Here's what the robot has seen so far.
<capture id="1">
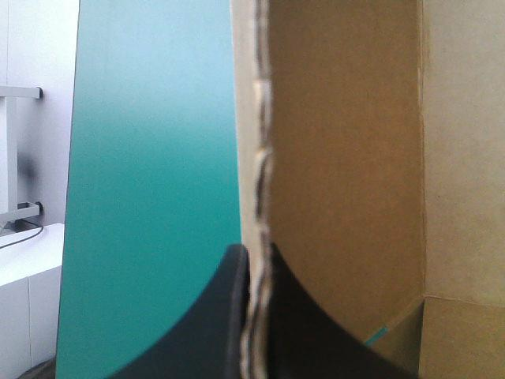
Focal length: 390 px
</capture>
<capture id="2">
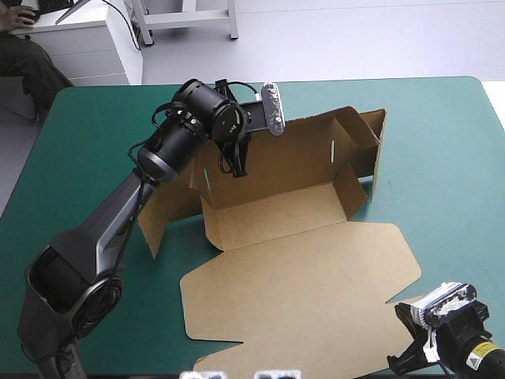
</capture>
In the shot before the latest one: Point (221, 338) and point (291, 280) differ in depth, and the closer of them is point (221, 338).
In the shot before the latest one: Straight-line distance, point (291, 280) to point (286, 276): 0.2cm.
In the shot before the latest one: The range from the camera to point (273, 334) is 7.3cm.
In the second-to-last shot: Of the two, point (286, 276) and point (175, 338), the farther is point (286, 276).
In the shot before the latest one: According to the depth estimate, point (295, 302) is 8.3cm from the camera.
